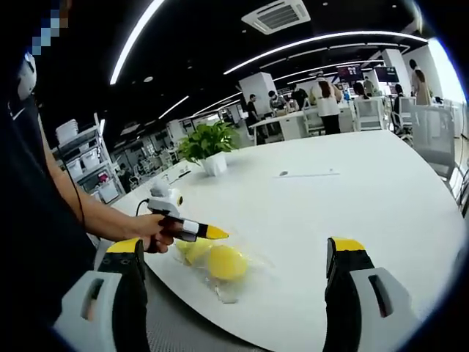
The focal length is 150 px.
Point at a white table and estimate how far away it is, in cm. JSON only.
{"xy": [352, 199], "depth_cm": 34.4}
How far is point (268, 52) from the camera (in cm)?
303.1
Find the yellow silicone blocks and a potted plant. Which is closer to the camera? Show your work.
Yellow silicone blocks: pixel (220, 262), depth ≈ 28.1 cm
Potted plant: pixel (209, 150), depth ≈ 87.9 cm
Depths: 28.1 < 87.9
Closer: yellow silicone blocks
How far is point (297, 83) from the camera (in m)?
5.725
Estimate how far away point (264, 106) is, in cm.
550.9
